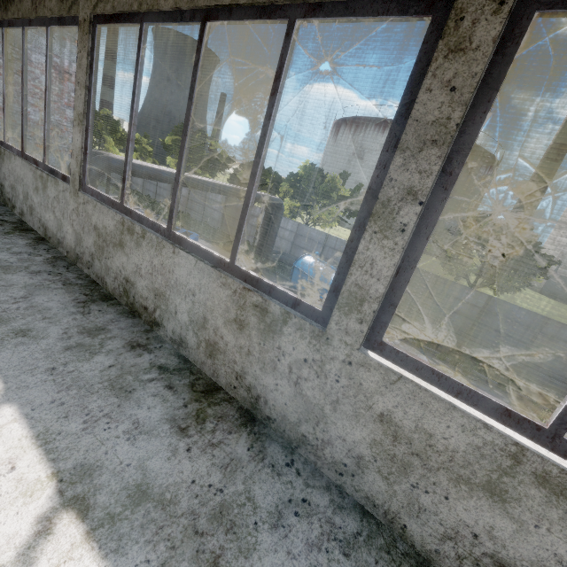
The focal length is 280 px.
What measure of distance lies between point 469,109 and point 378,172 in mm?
399

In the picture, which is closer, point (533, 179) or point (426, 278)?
point (426, 278)

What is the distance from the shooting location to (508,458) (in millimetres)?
1167

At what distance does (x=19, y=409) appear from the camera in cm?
149

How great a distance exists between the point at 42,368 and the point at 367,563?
6.86 feet

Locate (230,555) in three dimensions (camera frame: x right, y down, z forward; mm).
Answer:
(-221, 1138, 1188)

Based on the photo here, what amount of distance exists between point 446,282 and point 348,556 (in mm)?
20322

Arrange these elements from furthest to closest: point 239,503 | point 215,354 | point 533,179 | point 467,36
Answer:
point 533,179 > point 215,354 > point 239,503 > point 467,36

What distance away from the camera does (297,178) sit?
25609 mm

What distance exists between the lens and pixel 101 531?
1.14m

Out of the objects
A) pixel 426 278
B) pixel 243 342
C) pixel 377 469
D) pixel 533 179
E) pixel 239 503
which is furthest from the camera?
pixel 533 179

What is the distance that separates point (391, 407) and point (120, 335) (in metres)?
2.05

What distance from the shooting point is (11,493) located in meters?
1.16

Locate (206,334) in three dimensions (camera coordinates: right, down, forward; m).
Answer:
(-0.57, 0.38, 2.10)

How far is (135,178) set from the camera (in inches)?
1432

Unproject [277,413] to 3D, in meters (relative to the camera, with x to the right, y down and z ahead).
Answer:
(-0.04, 0.83, 1.81)

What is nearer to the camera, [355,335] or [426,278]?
[355,335]

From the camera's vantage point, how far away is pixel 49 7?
9.37ft

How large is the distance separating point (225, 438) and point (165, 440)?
0.34m

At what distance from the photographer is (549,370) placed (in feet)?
53.7

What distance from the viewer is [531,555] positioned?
3.82 ft

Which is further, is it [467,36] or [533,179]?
[533,179]

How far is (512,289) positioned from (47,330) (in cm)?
2532
